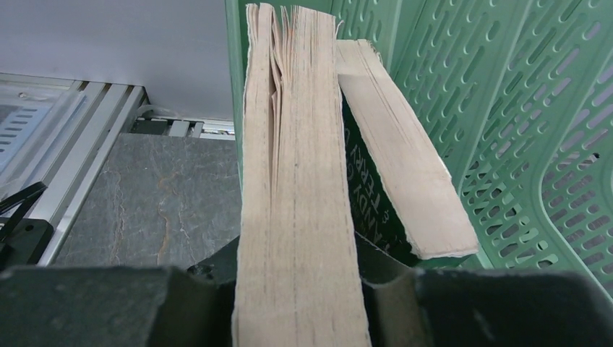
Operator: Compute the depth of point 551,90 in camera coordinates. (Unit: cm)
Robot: 24.8 cm, roughly.
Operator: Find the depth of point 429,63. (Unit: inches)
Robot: 10.2 in, roughly.
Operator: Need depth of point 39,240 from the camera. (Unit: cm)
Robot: About 27.8 cm from the camera.
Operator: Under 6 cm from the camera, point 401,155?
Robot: No.
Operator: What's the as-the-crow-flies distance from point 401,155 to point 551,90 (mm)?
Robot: Close to 216 mm.
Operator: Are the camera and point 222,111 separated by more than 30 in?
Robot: No.
